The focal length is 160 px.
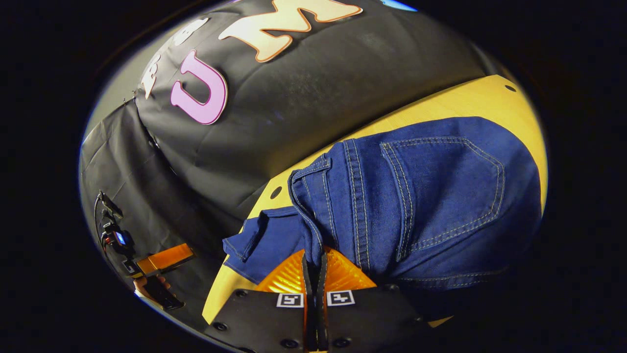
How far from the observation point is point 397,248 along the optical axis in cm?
9.5

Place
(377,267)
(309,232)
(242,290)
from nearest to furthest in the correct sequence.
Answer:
(242,290)
(377,267)
(309,232)

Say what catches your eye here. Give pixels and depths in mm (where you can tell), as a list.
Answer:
- table [470,100]
- jeans [416,196]: 103 mm
- back pocket [441,191]: 104 mm

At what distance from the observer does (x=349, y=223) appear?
11.3cm

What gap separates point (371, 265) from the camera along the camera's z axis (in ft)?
0.314

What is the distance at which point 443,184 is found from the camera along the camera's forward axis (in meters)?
0.105

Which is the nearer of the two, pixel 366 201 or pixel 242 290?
pixel 242 290

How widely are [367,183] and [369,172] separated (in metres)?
0.011

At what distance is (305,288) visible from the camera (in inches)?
2.90

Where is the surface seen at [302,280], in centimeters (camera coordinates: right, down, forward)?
(-0.7, 7.2, 8.2)

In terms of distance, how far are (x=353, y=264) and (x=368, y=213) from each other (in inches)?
1.78

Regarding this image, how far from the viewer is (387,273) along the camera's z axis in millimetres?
94

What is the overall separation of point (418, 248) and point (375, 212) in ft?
0.178

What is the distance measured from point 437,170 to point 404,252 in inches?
3.30

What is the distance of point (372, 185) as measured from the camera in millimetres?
121

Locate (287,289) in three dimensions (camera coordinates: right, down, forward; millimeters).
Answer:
(-15, 74, 72)

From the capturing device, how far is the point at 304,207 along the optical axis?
0.476 ft

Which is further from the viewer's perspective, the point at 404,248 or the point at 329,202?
the point at 329,202
